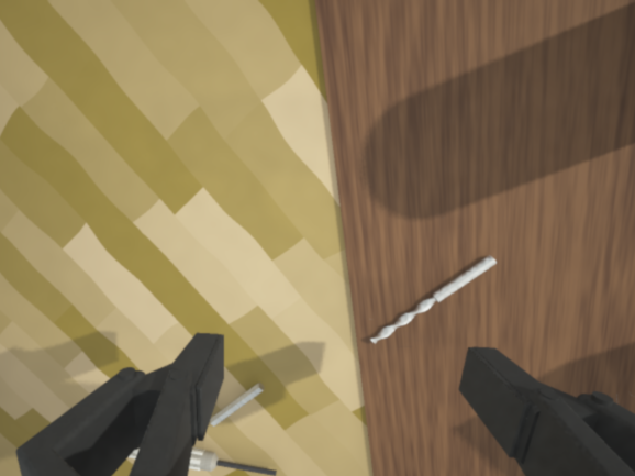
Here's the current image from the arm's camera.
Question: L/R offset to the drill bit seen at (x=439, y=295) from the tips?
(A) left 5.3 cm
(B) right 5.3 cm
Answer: (B) right 5.3 cm

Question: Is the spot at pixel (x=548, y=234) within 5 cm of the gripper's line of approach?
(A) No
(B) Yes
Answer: (A) No

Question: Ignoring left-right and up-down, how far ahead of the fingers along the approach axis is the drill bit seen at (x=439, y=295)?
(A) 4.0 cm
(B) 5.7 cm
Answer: (A) 4.0 cm

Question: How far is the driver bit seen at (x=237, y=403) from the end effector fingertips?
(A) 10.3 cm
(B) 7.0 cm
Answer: (A) 10.3 cm

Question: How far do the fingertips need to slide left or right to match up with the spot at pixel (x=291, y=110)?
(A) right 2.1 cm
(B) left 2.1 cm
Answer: (B) left 2.1 cm

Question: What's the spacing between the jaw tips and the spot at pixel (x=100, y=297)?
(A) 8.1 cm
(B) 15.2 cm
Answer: (B) 15.2 cm

